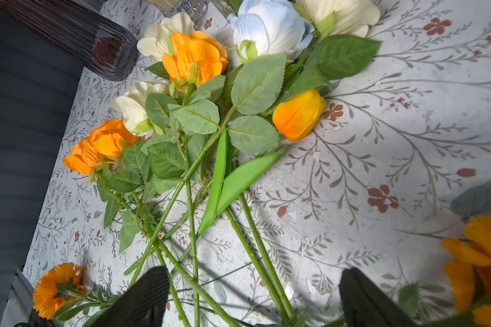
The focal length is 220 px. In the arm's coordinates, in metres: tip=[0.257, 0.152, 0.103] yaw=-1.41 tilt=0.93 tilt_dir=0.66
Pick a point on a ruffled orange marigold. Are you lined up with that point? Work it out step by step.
Ruffled orange marigold: pixel (47, 304)
Spot straight below the gripper: (323, 258)
Error right in the image ≈ -0.384 m
Error up in the image ≈ -0.075 m
Image right, in the arm's axes = (cos(yaw), sin(yaw)) = (cos(-1.41), sin(-1.41)) = (0.160, -0.987)
Image up, in the arm's axes = (-sin(yaw), cos(yaw)) = (0.987, 0.160)
Move = error right × image right + error up × image up = -0.384 × (0.160, -0.987) + (-0.075) × (0.987, 0.160) = (-0.135, 0.367) m
Goal = tip + move = (0.257, 0.152) + (-0.135, 0.367) = (0.122, 0.519) m
Length of the move = √((-0.135)² + 0.367²) = 0.391 m
Lined up (within 0.02 m)? 0.391 ≥ 0.02, so no
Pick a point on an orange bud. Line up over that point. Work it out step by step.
Orange bud: pixel (296, 115)
Spot straight below the gripper: (323, 258)
Error right in the image ≈ -0.002 m
Error up in the image ≈ 0.102 m
Image right, in the arm's axes = (cos(yaw), sin(yaw)) = (cos(-1.41), sin(-1.41)) = (0.160, -0.987)
Image up, in the arm's axes = (-sin(yaw), cos(yaw)) = (0.987, 0.160)
Move = error right × image right + error up × image up = -0.002 × (0.160, -0.987) + 0.102 × (0.987, 0.160) = (0.100, 0.018) m
Goal = tip + move = (0.257, 0.152) + (0.100, 0.018) = (0.357, 0.170) m
Length of the move = √(0.100² + 0.018²) = 0.102 m
Lined up before the move (within 0.02 m)? 0.102 ≥ 0.02, so no
